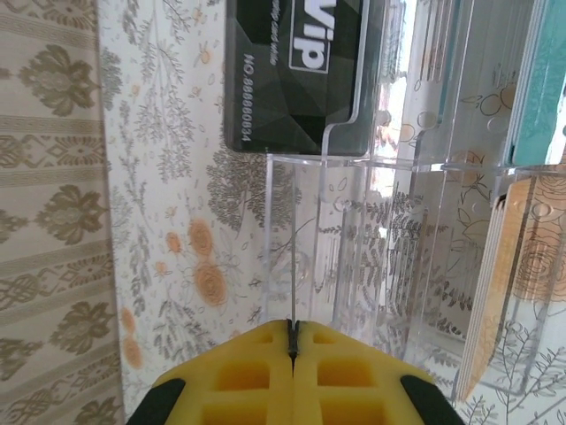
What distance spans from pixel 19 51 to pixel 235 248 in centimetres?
27.7

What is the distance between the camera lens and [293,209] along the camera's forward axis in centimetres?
24.2

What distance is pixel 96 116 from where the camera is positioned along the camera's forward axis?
38.7 cm

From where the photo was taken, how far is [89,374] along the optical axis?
1.424 feet

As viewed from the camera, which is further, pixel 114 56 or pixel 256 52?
pixel 114 56

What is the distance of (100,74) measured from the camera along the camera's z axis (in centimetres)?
34.8

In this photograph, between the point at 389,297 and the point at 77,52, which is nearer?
the point at 389,297

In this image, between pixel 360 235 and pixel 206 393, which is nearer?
pixel 206 393

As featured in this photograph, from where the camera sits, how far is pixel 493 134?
168mm

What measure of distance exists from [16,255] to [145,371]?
0.185 m

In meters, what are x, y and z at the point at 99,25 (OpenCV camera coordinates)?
(-0.184, -0.185, 0.335)

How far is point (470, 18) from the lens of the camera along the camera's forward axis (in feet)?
0.543

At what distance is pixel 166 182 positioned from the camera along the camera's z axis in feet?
1.035

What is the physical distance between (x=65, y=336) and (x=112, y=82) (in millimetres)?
295

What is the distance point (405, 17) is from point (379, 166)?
8.0 cm

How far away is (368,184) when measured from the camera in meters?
0.208

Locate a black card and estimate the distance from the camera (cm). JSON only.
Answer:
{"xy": [296, 75], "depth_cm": 11.3}

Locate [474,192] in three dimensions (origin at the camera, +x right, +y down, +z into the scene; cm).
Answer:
(9.7, -1.1, 17.7)
